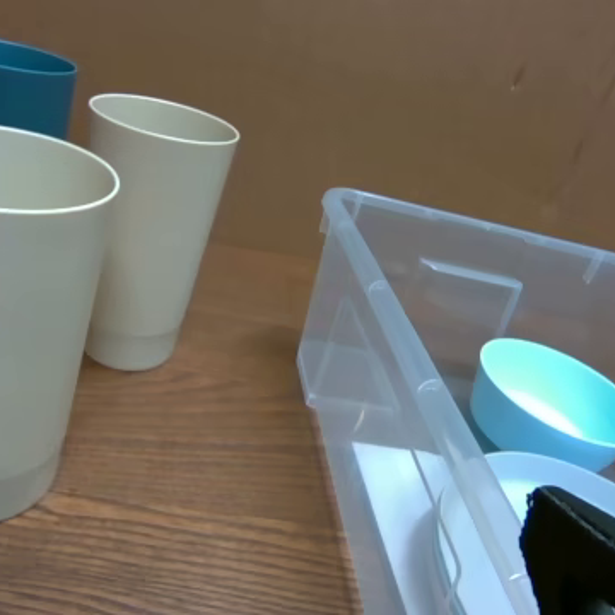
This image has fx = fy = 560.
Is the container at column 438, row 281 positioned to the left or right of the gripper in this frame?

The side of the gripper that the container at column 438, row 281 is on is the right.

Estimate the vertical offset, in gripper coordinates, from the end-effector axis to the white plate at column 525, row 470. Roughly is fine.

The gripper's vertical error to the white plate at column 525, row 470, expressed in its own frame, is 17 cm down.

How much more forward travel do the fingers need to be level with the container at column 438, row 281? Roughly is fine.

Along the tool axis, the container at column 438, row 281 sits beyond the tool tip by 33 cm.

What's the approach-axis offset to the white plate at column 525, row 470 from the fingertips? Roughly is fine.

Depth-wise, along the approach, the white plate at column 525, row 470 lies in front of the fingers by 19 cm.

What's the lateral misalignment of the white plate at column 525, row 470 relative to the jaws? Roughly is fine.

The left/right displacement of the white plate at column 525, row 470 relative to the tool tip is 17 cm right.

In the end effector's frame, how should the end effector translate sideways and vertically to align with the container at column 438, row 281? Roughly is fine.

The in-plane displacement from the gripper axis to the container at column 438, row 281 amounts to 14 cm right and 10 cm down.

